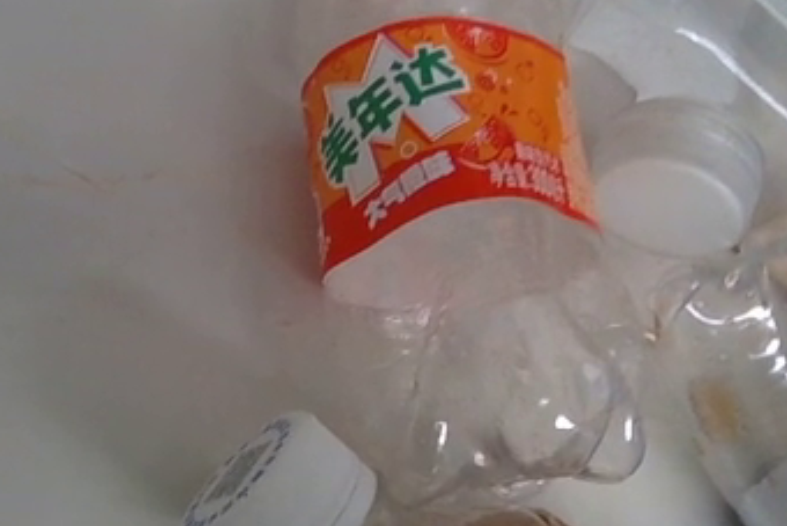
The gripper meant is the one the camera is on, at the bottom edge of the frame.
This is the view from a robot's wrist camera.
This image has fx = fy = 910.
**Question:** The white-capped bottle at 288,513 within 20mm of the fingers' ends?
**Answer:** nope

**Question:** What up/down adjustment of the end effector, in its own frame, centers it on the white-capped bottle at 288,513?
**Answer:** down: 32mm

